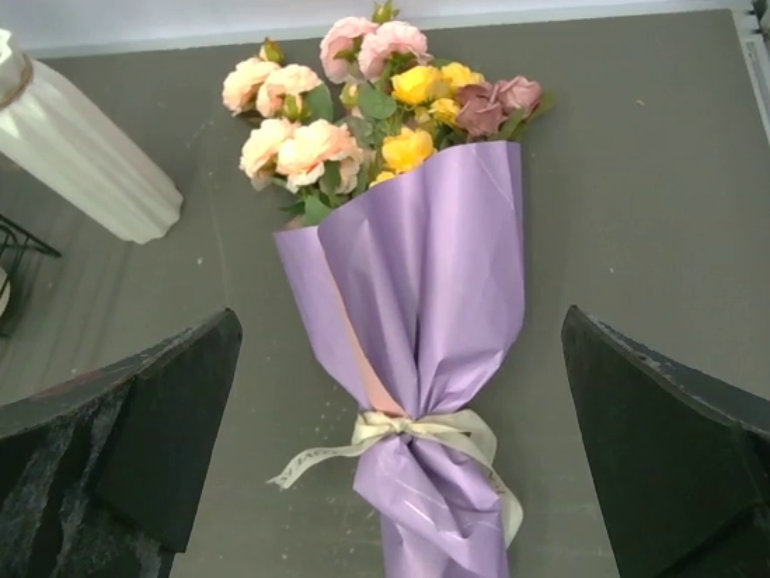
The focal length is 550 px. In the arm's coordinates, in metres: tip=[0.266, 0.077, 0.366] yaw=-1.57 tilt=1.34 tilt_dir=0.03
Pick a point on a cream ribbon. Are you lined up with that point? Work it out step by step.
Cream ribbon: pixel (428, 435)
Going straight down, the gripper lands at: (455, 448)
Offset right in the image ≈ -0.020 m
Offset up in the image ≈ 0.009 m
Image right, in the arm's axes = (cos(yaw), sin(yaw)) = (cos(-1.57), sin(-1.57)) = (0.001, -1.000)
Image up, in the arm's axes = (-sin(yaw), cos(yaw)) = (1.000, 0.001)
Move = offset right × image right + offset up × image up = -0.020 × (0.001, -1.000) + 0.009 × (1.000, 0.001) = (0.009, 0.020) m
Goal = tip + move = (0.266, 0.077) + (0.009, 0.020) = (0.275, 0.097) m
Length of the move = √(0.009² + 0.020²) = 0.022 m
Lined up (within 0.02 m)? 0.022 ≥ 0.02, so no
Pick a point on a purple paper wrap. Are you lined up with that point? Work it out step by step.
Purple paper wrap: pixel (428, 285)
Going straight down, the gripper lands at: (455, 448)
Offset right in the image ≈ -0.015 m
Offset up in the image ≈ 0.115 m
Image right, in the arm's axes = (cos(yaw), sin(yaw)) = (cos(-1.57), sin(-1.57)) = (0.001, -1.000)
Image up, in the arm's axes = (-sin(yaw), cos(yaw)) = (1.000, 0.001)
Move = offset right × image right + offset up × image up = -0.015 × (0.001, -1.000) + 0.115 × (1.000, 0.001) = (0.115, 0.015) m
Goal = tip + move = (0.266, 0.077) + (0.115, 0.015) = (0.381, 0.092) m
Length of the move = √(0.115² + 0.015²) = 0.116 m
Lined up (within 0.02 m)? 0.116 ≥ 0.02, so no
